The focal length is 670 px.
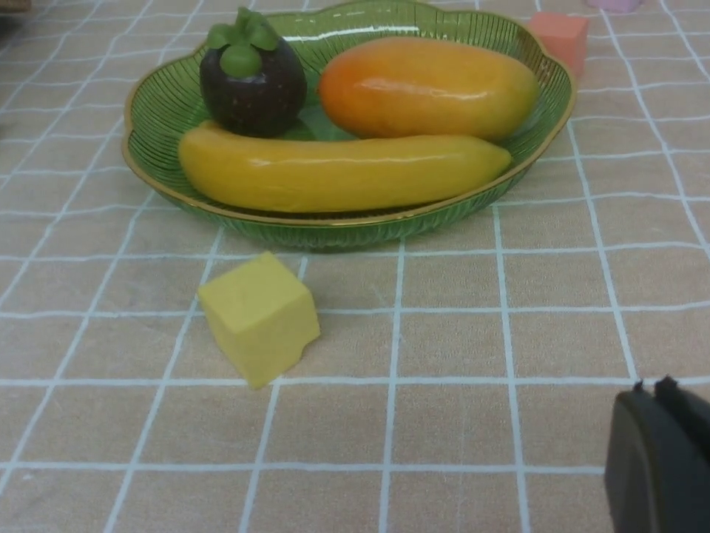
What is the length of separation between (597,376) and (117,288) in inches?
8.92

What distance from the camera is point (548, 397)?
25.9 cm

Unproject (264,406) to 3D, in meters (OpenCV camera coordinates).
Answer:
(-0.036, 0.057, 0.272)

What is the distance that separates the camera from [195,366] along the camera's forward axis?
29.2cm

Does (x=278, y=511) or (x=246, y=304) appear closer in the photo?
(x=278, y=511)

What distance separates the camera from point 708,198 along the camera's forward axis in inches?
13.18

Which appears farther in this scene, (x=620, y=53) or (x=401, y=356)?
(x=620, y=53)

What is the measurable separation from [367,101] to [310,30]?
0.130 metres

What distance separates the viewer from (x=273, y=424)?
0.265m

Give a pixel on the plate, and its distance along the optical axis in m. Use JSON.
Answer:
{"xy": [156, 111], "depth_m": 0.403}

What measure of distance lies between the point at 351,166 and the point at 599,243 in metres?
0.126

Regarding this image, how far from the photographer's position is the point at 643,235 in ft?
1.051

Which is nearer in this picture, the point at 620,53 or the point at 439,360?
the point at 439,360

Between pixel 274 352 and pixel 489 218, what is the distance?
137 millimetres

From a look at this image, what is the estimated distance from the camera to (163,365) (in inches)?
11.62

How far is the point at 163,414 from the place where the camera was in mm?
275

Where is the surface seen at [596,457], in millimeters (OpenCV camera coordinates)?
(87, 69, 238)

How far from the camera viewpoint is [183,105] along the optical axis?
16.55 inches
